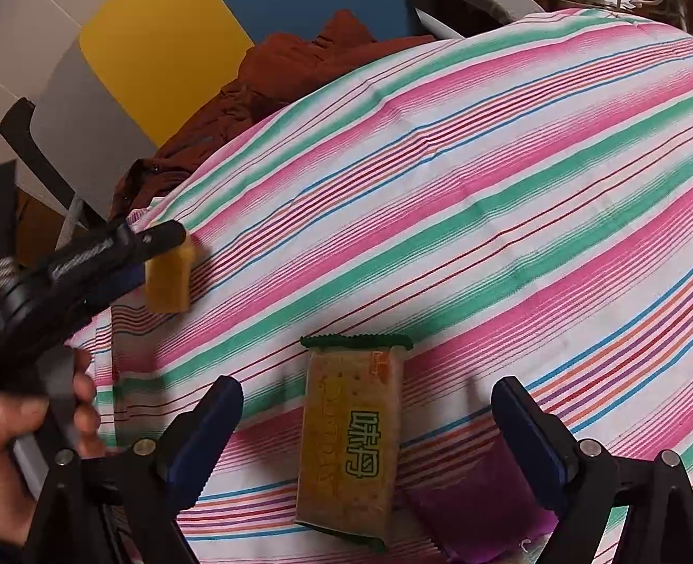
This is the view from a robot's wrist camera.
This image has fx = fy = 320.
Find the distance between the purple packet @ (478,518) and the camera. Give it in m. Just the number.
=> 0.109
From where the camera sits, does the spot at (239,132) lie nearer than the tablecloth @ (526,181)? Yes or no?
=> no
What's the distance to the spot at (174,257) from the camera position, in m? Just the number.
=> 0.216
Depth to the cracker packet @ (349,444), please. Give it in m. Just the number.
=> 0.136
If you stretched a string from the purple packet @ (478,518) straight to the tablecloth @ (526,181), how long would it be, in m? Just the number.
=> 0.182
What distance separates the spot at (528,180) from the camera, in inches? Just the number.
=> 6.4
